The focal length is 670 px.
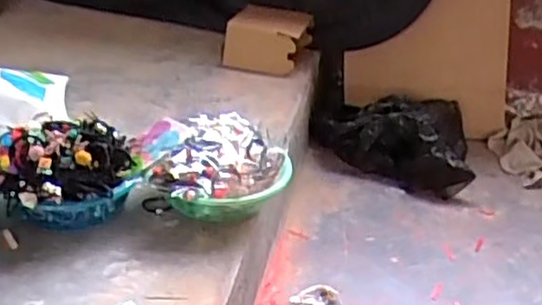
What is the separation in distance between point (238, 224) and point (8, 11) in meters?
1.425

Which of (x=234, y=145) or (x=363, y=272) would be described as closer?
(x=234, y=145)

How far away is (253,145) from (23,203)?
1.173 ft

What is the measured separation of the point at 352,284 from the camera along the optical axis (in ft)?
4.131

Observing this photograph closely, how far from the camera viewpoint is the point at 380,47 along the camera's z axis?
1765mm

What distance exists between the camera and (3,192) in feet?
3.218

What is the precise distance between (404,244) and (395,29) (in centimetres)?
72.5

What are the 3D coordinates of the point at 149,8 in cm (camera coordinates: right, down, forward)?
(-38.4, -45.7, 211.1)

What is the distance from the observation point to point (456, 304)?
4.073 feet

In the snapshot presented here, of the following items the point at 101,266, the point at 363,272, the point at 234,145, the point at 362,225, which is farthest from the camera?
the point at 362,225

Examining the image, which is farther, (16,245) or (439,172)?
(439,172)

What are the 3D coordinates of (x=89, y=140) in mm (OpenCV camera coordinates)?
(-272, -18, 1004)

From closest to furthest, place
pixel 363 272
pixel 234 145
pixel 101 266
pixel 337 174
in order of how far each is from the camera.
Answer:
pixel 101 266 → pixel 234 145 → pixel 363 272 → pixel 337 174

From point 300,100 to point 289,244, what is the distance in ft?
1.142

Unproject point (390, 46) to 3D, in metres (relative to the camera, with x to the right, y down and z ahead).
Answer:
(0.325, -0.291, 1.820)

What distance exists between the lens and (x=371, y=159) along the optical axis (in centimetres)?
166.0

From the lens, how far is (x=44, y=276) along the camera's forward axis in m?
0.952

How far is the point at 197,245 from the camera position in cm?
104.4

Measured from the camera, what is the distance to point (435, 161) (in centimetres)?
158.2

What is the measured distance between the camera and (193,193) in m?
1.011

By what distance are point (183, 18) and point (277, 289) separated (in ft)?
3.579

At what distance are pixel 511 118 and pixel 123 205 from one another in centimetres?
124.9

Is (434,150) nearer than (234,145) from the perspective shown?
No
